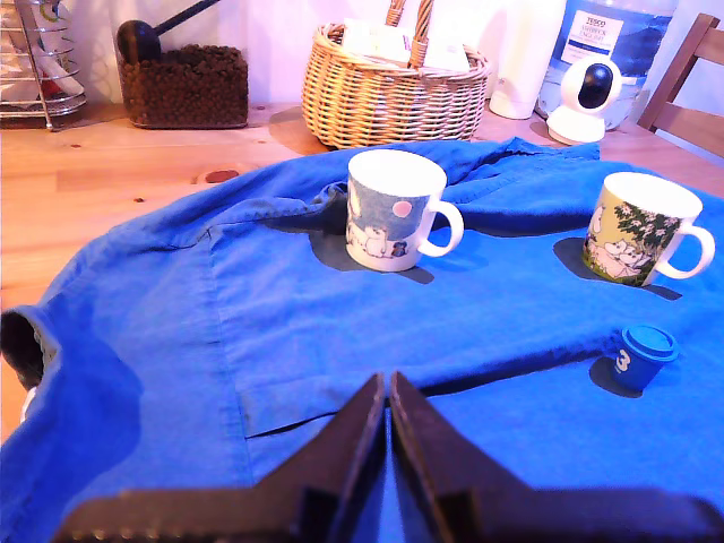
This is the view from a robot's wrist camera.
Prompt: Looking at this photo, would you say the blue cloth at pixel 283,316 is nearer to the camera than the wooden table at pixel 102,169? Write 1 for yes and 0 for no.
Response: 1

